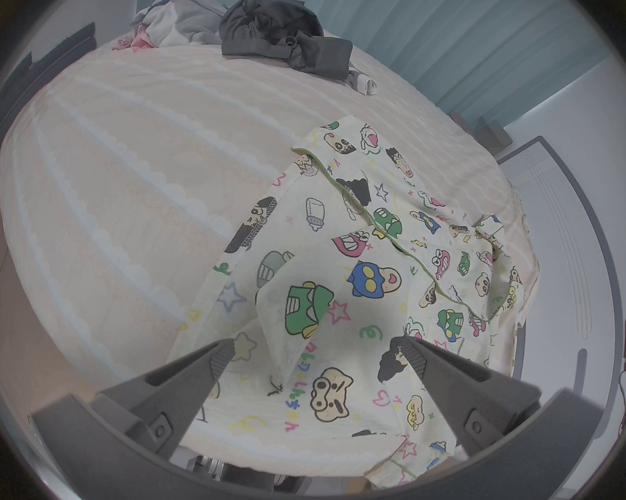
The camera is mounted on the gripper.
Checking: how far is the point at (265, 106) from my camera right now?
21.1 cm

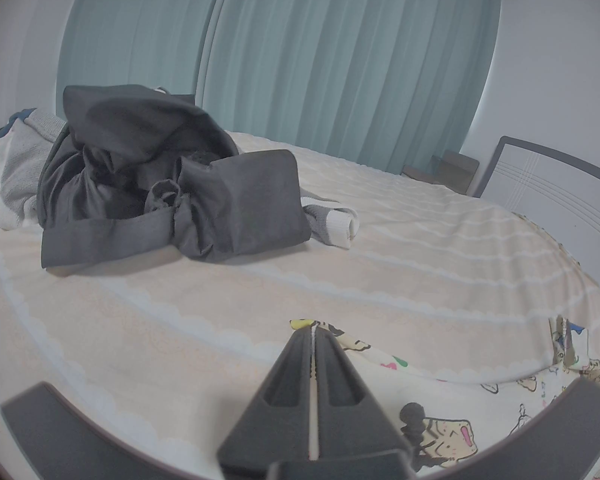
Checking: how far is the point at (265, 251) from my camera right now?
20.8 cm

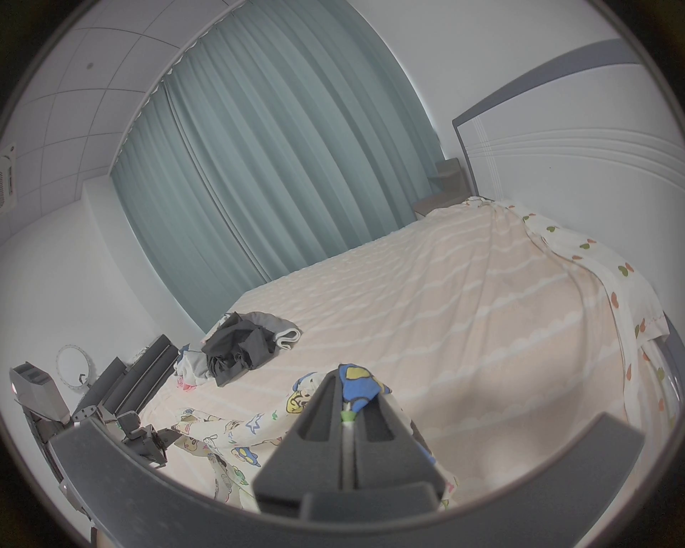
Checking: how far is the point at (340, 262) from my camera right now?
106.3 cm

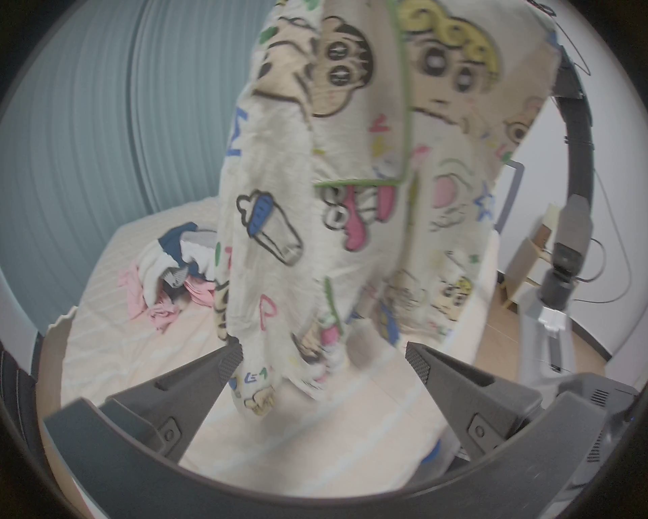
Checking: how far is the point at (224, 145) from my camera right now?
106.7 cm

